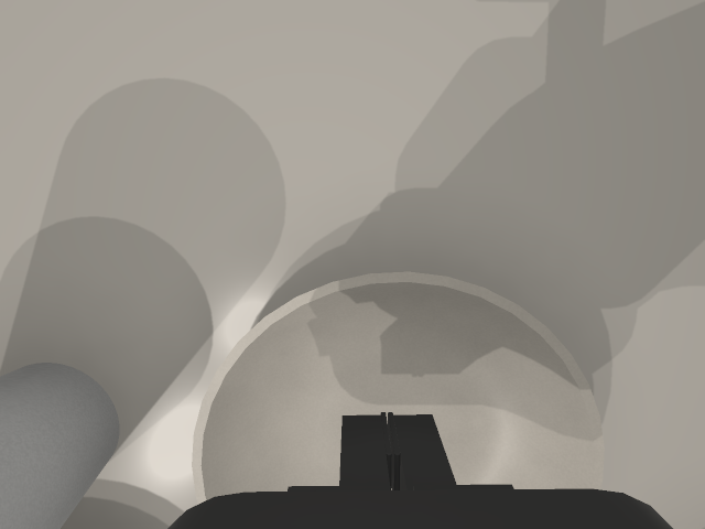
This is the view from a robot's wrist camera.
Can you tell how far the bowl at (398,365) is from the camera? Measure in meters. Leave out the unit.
0.153
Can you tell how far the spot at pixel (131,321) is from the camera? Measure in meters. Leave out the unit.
0.155
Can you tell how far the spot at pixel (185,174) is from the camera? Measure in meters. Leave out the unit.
0.146
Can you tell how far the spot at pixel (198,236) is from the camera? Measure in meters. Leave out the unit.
0.150
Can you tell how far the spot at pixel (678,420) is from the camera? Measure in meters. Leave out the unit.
0.160
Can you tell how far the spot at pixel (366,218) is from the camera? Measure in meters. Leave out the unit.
0.148
